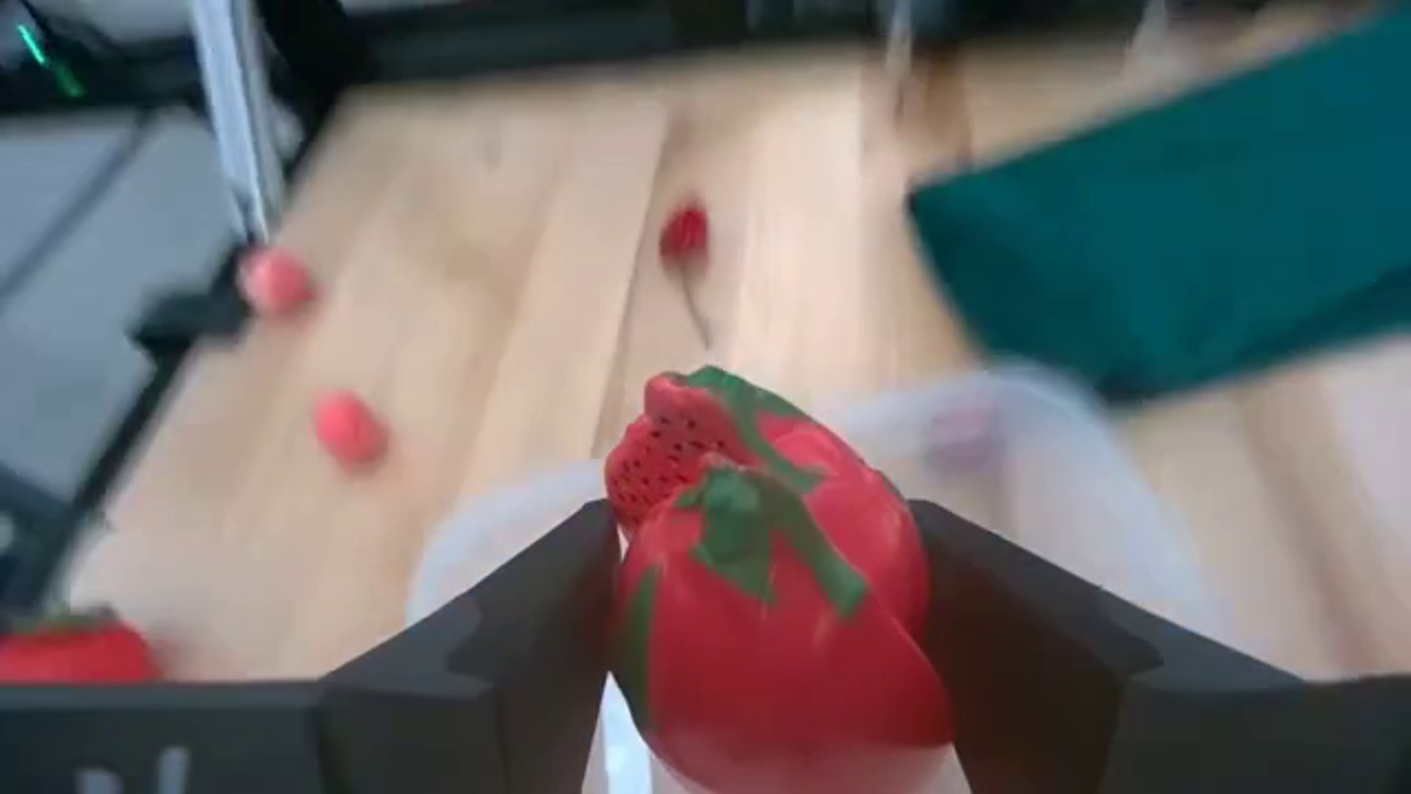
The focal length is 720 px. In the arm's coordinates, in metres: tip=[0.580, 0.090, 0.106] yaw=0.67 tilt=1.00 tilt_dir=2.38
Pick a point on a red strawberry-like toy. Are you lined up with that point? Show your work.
Red strawberry-like toy: at (761, 576)
Going straight down, the gripper lands at: (768, 525)
Error right in the picture ≈ 0.001 m
Error up in the picture ≈ -0.017 m
Picture right, in the arm's axes = (cos(yaw), sin(yaw)) = (cos(0.67), sin(0.67)) = (0.784, 0.621)
Picture up, in the arm's axes = (-sin(yaw), cos(yaw)) = (-0.621, 0.784)
Move = error right * picture right + error up * picture up = 0.001 * (0.784, 0.621) + (-0.017) * (-0.621, 0.784) = (0.011, -0.013) m
Goal = tip + move = (0.580, 0.090) + (0.011, -0.013) = (0.591, 0.077) m
Length of the move = sqrt(0.011^2 + (-0.013)^2) = 0.017 m
Lined up (within 0.02 m)? 0.017 < 0.02, so yes
